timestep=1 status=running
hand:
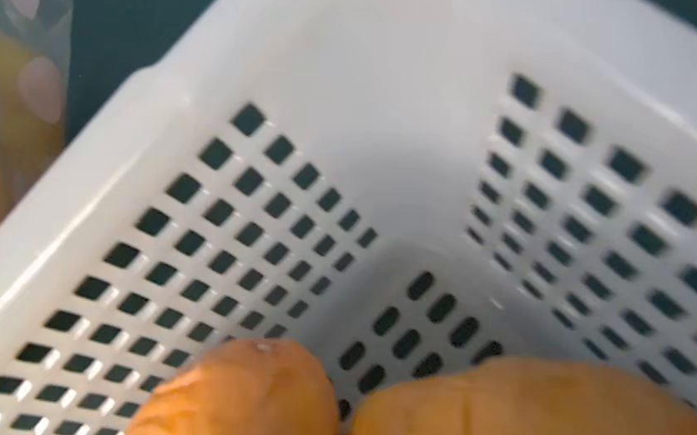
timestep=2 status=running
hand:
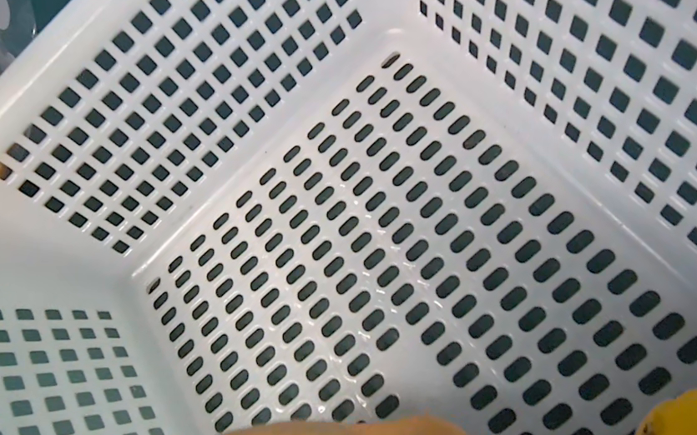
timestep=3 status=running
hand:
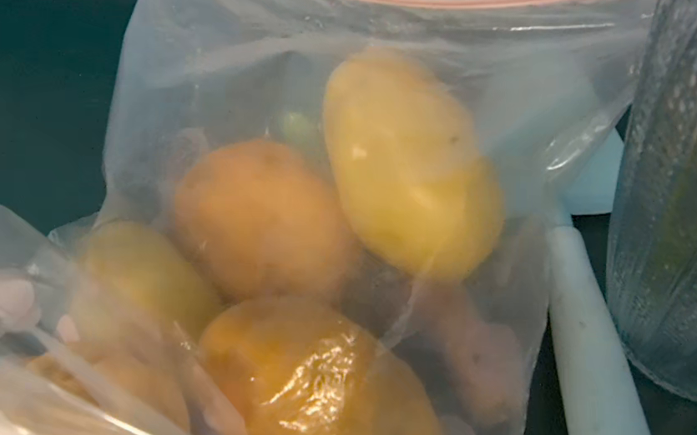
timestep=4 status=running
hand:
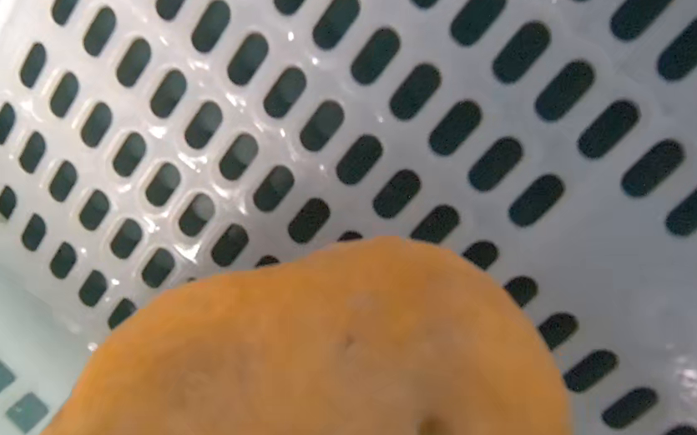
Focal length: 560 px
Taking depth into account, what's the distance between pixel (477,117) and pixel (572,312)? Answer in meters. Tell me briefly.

Close to 0.040 metres.

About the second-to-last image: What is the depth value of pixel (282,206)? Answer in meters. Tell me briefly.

Approximately 0.217 metres.

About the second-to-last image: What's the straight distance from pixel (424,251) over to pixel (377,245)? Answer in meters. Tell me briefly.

Roughly 0.017 metres in a straight line.

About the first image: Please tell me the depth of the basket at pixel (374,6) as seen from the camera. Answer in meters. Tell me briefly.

About 0.118 metres from the camera.

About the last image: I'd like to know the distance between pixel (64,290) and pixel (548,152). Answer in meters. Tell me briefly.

My estimate is 0.113 metres.

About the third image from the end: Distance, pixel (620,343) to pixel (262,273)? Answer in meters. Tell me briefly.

Straight line: 0.145 metres.

